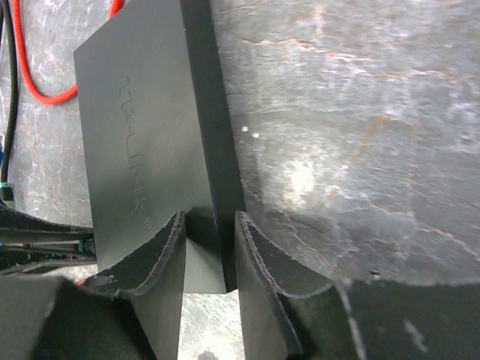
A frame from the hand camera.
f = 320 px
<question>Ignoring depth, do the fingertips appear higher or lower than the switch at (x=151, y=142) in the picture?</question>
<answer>Lower</answer>
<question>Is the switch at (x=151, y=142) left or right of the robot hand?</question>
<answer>Left</answer>
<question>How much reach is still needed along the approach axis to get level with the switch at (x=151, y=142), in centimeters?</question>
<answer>~3.9 cm</answer>
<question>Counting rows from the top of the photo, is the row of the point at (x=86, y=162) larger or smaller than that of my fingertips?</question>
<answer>Smaller</answer>
